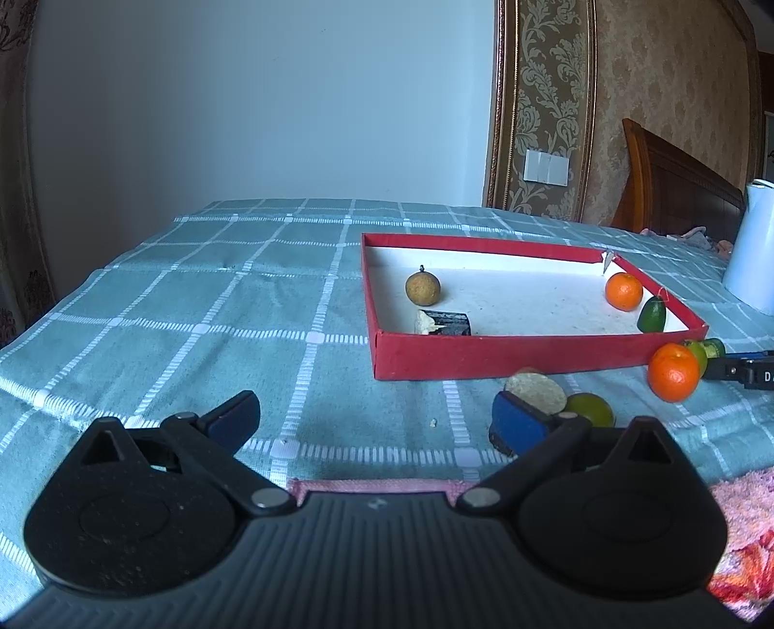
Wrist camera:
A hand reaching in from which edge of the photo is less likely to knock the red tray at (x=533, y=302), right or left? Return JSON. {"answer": "left"}
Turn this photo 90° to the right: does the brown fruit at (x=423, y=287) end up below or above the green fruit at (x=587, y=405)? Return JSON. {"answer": "above"}
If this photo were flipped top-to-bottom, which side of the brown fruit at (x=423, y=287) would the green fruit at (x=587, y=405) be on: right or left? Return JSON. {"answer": "right"}
